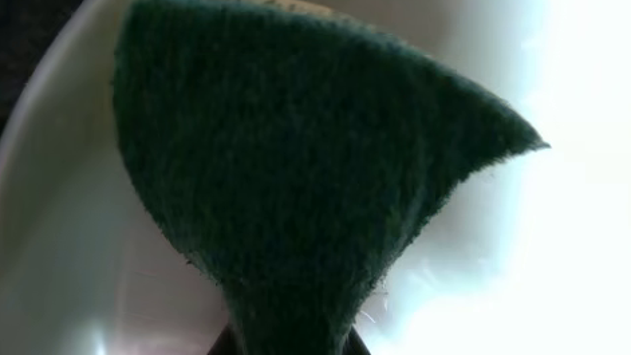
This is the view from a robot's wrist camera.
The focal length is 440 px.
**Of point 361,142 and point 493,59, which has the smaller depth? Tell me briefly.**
Should be point 361,142.

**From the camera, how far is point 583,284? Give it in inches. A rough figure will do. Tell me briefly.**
5 inches or so.

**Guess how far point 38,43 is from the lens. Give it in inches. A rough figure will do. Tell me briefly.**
Estimated at 3 inches.

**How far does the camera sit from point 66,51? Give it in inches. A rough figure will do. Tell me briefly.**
Somewhere near 3 inches.

